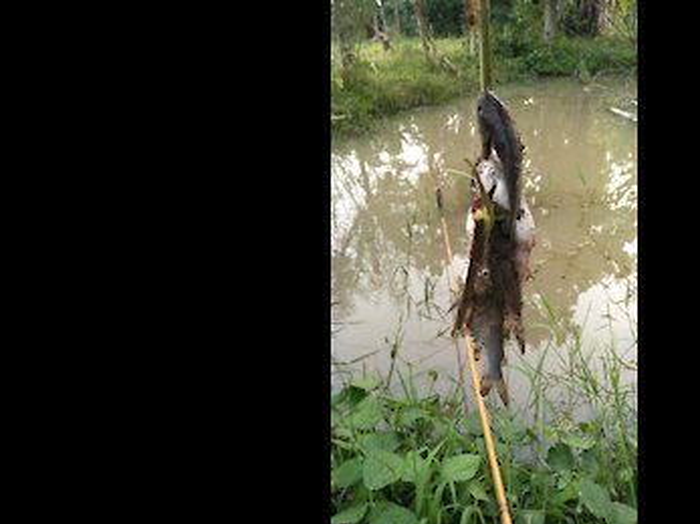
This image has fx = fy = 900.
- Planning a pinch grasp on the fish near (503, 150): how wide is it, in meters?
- approx. 0.072 meters
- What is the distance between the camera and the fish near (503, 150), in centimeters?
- approx. 150.0 centimeters
